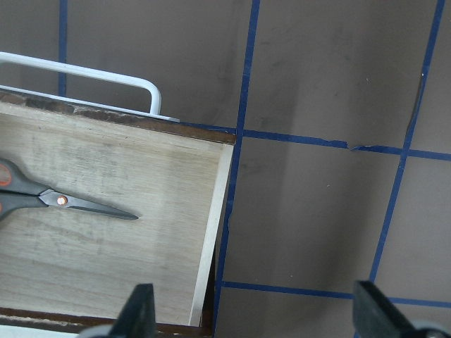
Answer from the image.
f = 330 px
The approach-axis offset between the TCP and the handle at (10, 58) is 6 inches.
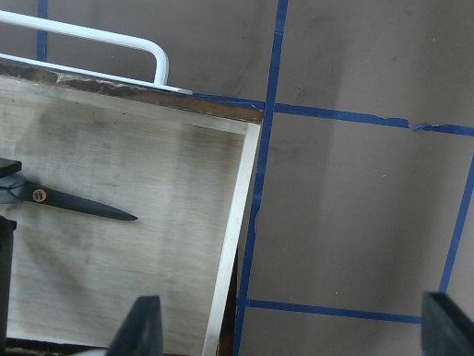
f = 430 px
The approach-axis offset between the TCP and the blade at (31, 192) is 7 inches.
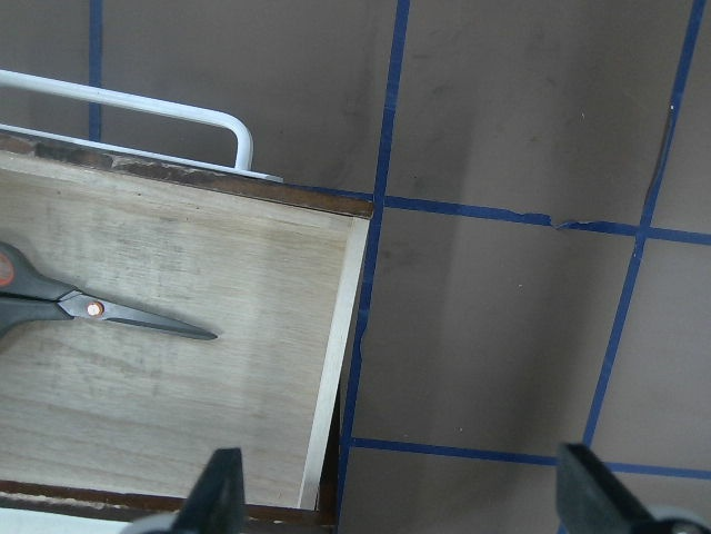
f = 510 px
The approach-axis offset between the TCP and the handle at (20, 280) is 7 inches.
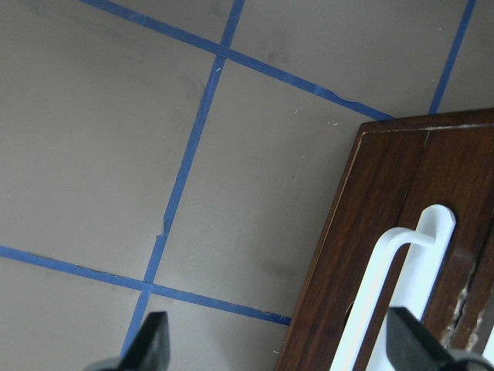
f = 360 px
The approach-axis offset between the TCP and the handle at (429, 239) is 3 inches.
